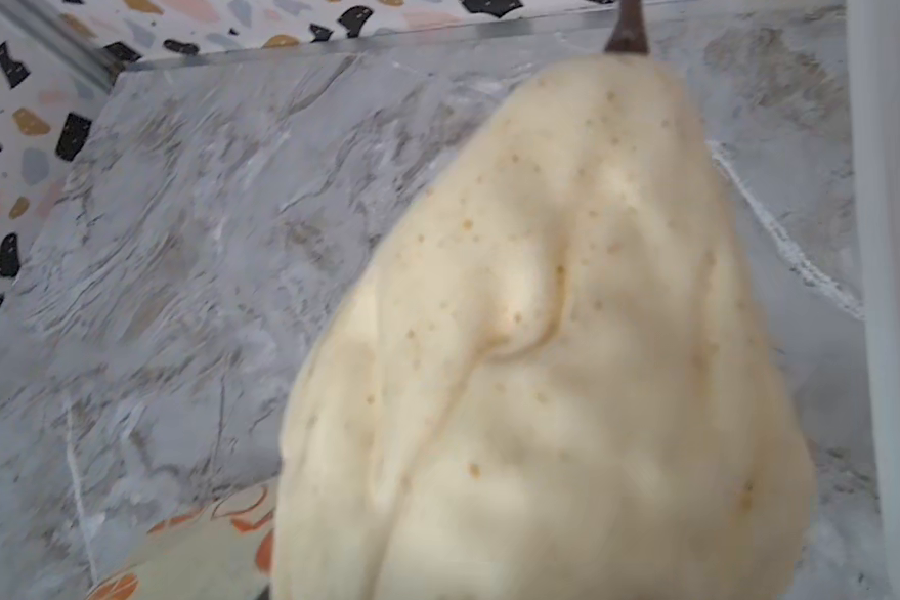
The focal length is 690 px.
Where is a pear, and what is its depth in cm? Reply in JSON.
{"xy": [540, 356], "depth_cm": 6.7}
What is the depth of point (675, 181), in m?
0.076
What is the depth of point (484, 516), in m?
0.062
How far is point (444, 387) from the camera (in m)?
0.068
